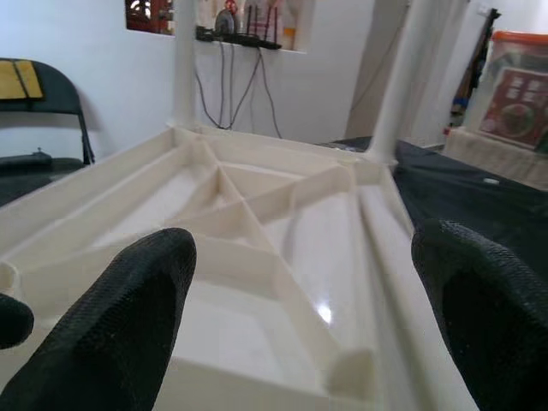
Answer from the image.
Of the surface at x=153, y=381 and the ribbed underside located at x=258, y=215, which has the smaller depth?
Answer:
surface at x=153, y=381
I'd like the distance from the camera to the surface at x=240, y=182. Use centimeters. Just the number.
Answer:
40
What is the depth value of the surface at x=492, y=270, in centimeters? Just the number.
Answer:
7
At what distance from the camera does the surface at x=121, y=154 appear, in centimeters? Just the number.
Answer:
37
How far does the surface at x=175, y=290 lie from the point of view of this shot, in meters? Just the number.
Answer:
0.08
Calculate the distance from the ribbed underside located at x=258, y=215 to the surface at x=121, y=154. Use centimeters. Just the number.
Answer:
16
